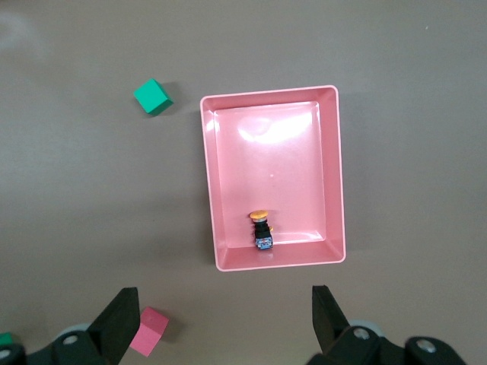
Suppose a sheet of paper hides the photo's right half. Would most of the green cube seen at [153, 98] be hidden?
no
Does dragging the green cube seen at [153, 98] rightward take it away from the middle of the image?
no
